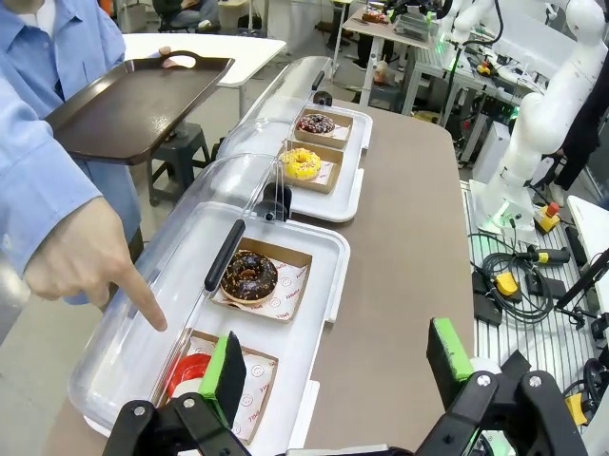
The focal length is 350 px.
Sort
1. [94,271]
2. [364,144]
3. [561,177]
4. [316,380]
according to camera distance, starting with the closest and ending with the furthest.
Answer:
[94,271] → [316,380] → [364,144] → [561,177]

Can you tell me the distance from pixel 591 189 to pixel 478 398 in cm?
404.1

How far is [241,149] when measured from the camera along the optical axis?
53.9 centimetres

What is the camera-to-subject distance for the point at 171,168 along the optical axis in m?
1.897

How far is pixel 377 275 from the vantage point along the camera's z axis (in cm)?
59.7

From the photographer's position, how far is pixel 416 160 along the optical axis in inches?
33.94

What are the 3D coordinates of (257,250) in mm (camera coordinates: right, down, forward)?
(-79, 30, 580)

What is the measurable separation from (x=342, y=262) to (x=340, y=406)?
23.7 cm

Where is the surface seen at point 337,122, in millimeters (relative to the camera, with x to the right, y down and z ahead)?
(92, -306, 918)

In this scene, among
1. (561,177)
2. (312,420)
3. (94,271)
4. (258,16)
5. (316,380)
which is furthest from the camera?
(258,16)

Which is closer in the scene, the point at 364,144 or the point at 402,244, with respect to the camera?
the point at 402,244

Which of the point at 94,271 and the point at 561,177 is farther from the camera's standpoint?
the point at 561,177

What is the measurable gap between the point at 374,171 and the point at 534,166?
47.3 centimetres

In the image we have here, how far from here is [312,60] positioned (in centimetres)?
79.1

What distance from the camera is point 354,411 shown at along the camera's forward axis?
1.427 ft

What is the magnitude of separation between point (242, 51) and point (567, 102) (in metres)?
1.238

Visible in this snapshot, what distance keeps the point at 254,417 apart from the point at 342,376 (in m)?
0.140

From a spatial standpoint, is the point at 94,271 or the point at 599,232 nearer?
the point at 94,271

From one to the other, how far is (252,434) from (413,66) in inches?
94.75

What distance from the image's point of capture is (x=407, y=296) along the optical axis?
574mm

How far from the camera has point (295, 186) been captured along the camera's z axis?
711 mm

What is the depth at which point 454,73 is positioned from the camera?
1980 mm

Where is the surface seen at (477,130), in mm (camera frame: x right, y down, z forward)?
(1324, -782, 2330)
